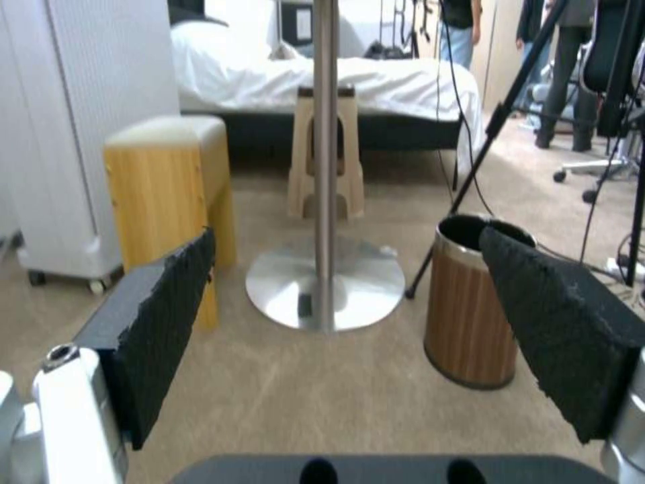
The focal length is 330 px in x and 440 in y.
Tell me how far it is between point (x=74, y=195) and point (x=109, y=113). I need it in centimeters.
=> Estimated: 24.4 centimeters.
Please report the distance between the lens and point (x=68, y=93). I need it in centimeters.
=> Roughly 96.2 centimeters from the viewpoint.
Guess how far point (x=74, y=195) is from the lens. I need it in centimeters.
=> The camera is 101.3 centimeters from point (x=74, y=195).
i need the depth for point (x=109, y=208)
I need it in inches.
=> Its depth is about 43.5 inches.
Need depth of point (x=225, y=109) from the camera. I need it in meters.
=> That's 1.717 meters.
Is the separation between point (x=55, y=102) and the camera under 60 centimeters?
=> Nope
